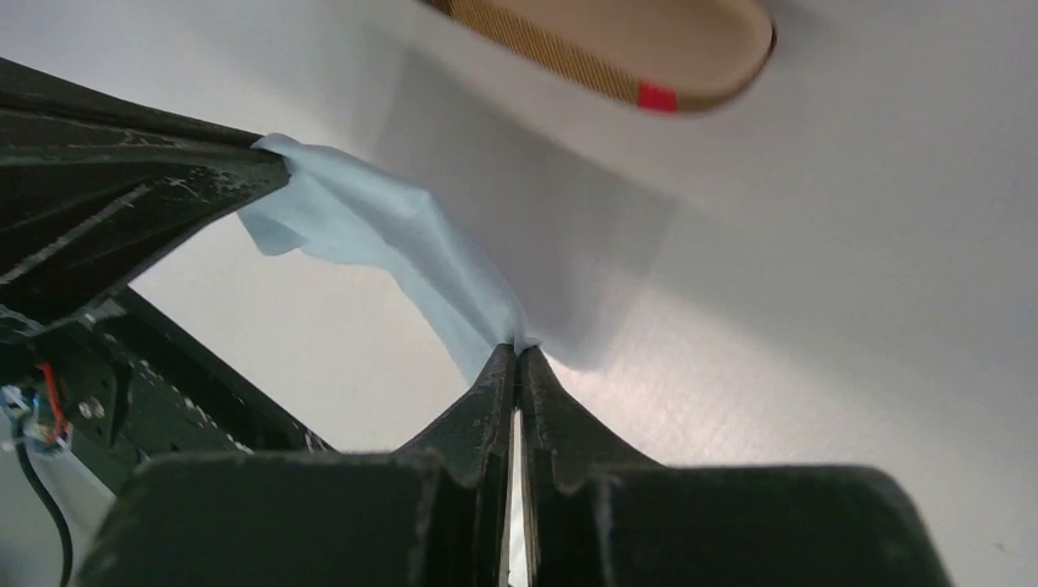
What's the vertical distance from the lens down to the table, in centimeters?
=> 18.4 centimeters
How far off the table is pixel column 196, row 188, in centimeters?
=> 8.1 centimeters
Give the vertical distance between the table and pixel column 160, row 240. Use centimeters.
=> 8.5 centimeters
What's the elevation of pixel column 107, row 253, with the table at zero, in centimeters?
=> 9.6 centimeters
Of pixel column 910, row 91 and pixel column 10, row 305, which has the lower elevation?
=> pixel column 910, row 91
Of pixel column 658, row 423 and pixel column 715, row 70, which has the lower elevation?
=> pixel column 658, row 423
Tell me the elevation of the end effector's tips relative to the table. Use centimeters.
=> 5.5 centimeters
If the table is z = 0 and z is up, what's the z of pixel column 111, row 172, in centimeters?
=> 10.3 centimeters
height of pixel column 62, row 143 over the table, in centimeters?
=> 11.2 centimeters
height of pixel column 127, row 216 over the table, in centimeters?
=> 9.5 centimeters
